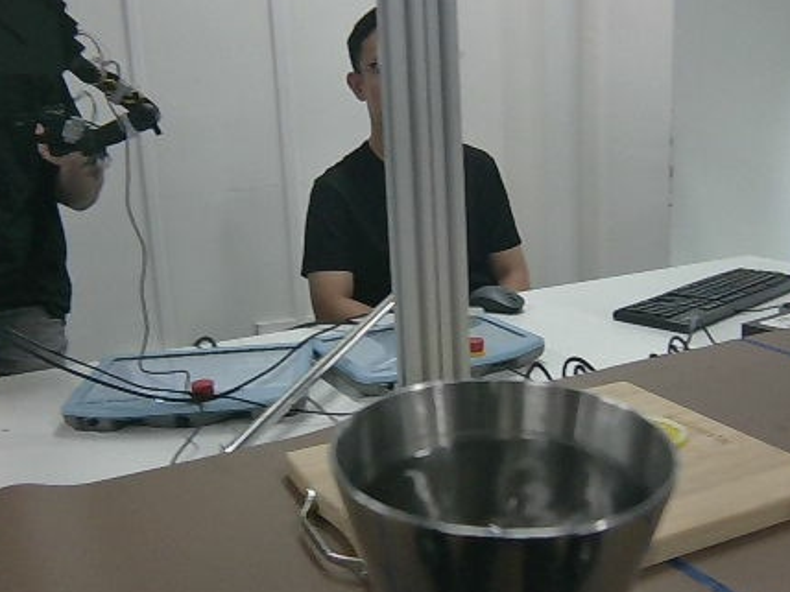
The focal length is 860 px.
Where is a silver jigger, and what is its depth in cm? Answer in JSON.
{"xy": [506, 500], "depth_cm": 14.3}
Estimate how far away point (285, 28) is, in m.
2.57
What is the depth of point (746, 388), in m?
0.82
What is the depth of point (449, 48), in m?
0.71
